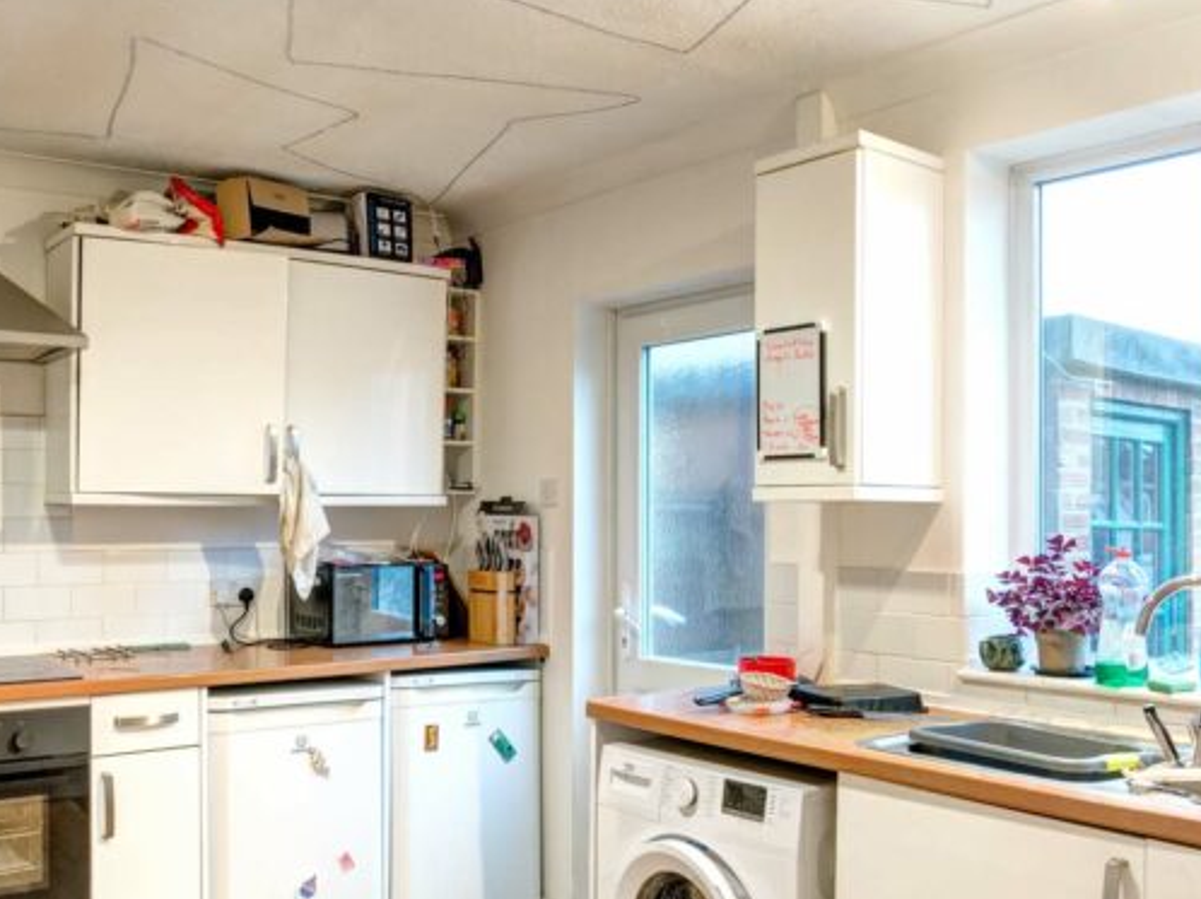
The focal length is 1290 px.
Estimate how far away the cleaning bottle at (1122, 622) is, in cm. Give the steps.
Opposite edges: (1126, 548), (1120, 687)
Physical size ≈ 29.3 cm
Apparent size = √((1126 − 1120)² + (687 − 548)²) = 139 px
Distance from the camera = focal length × physical size ÷ apparent size = 1290 × 29.3 ÷ 139 = 271.9 cm
